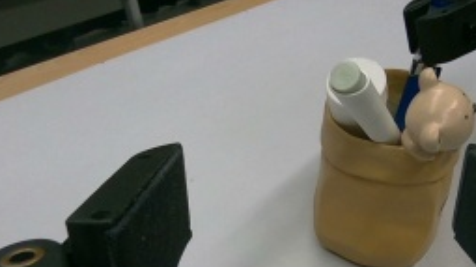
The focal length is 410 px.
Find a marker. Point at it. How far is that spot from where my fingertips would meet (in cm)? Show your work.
Where the fingertips would meet: pixel (310, 173), depth ≈ 10.8 cm
Marker: pixel (351, 86), depth ≈ 12.7 cm
Ahead = object depth - fingertip depth = 12.7 - 10.8 = 1.9 cm
Right of the fingertips ≈ 1.4 cm
Down from the fingertips ≈ -2.8 cm
Straight-line distance = sqrt(ahead^2 + right^2 + down^2) = sqrt(1.9^2 + 1.4^2 + (-2.8)^2) = 3.7 cm
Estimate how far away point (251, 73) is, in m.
0.39
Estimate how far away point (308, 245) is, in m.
0.23
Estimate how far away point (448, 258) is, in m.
0.23
